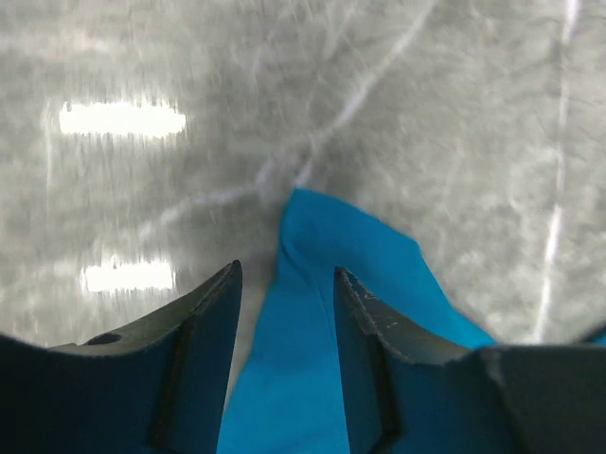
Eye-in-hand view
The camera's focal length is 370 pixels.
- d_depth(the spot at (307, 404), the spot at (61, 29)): 6.8 cm
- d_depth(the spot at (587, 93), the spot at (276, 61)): 3.3 cm
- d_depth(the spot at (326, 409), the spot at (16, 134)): 6.4 cm
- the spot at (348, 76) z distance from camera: 15.0 cm
